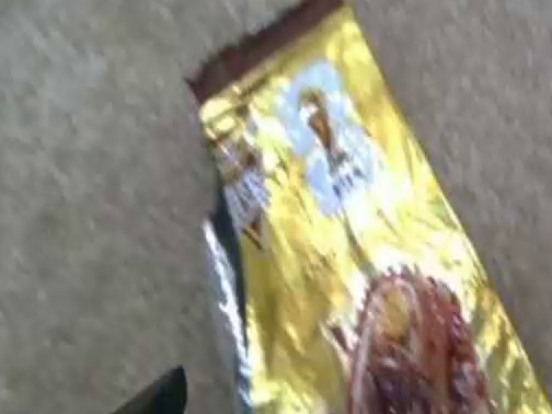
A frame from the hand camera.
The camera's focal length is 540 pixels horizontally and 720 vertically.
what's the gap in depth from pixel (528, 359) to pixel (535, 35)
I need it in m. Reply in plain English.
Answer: It's 0.033 m farther away.
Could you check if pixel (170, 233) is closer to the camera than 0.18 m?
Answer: Yes
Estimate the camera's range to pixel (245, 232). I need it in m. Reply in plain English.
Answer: I'd say 0.123 m.
